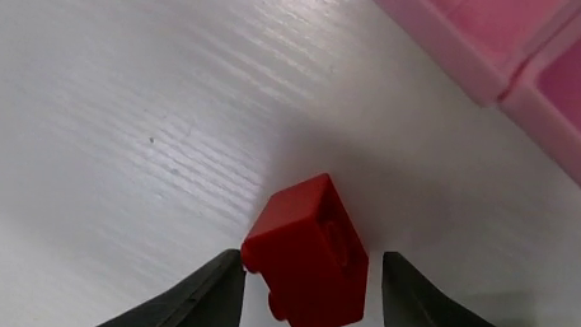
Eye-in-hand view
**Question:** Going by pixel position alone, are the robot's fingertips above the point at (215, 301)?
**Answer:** yes

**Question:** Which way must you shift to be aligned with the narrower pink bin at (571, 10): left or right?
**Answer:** right

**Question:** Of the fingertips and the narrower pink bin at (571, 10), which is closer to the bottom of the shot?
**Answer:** the fingertips

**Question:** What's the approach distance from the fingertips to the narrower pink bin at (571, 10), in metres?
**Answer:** 0.031 m

